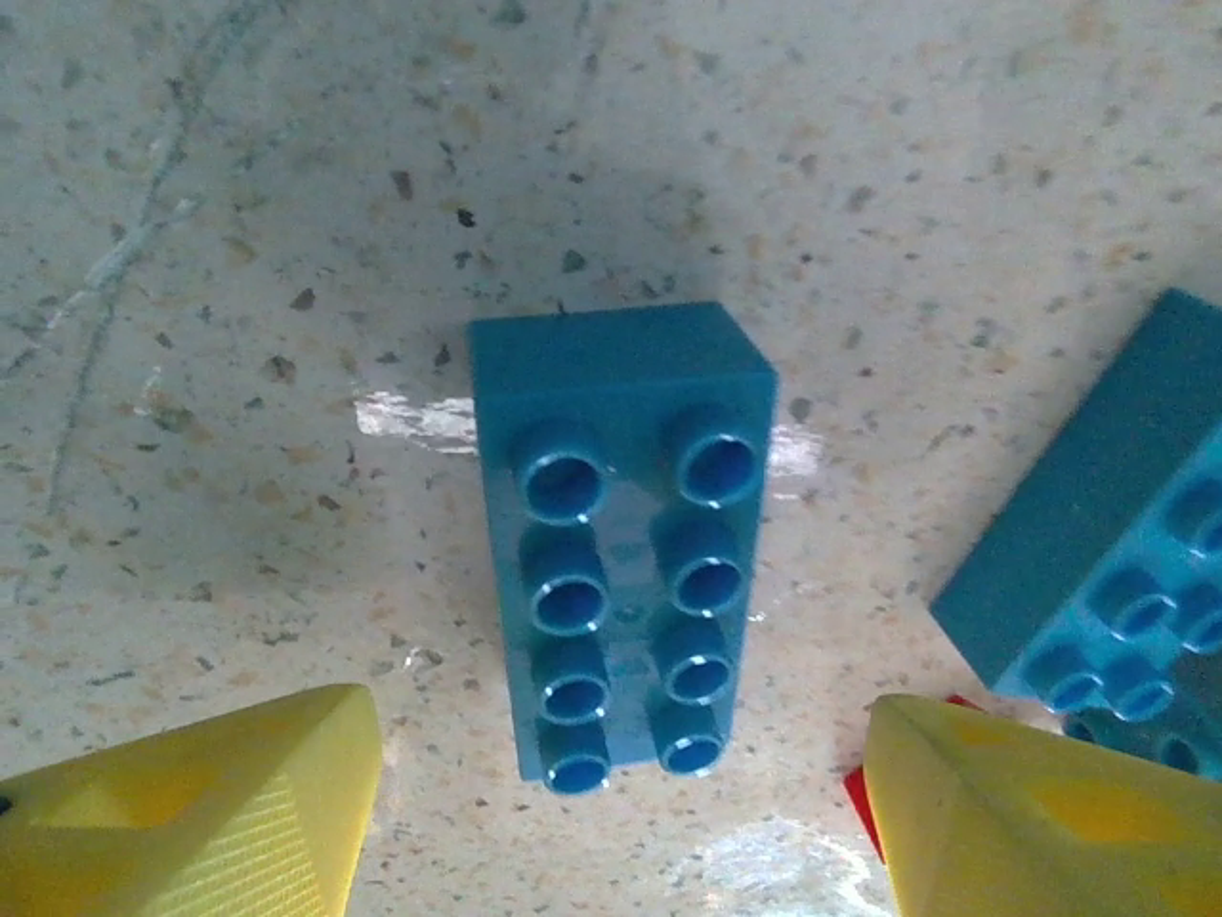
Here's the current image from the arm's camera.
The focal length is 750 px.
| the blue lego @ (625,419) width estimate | 1.2 inches. |
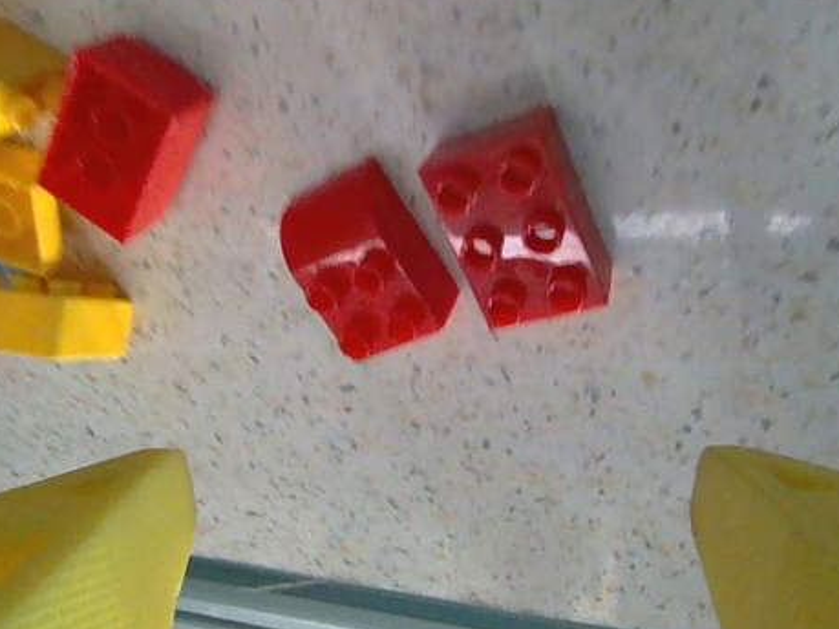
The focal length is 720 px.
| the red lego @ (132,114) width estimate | 1.4 inches. |
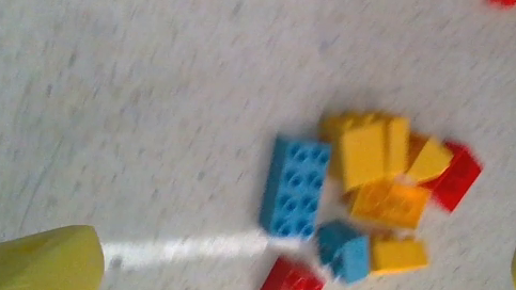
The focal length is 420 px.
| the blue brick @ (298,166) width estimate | 1.4 inches. |
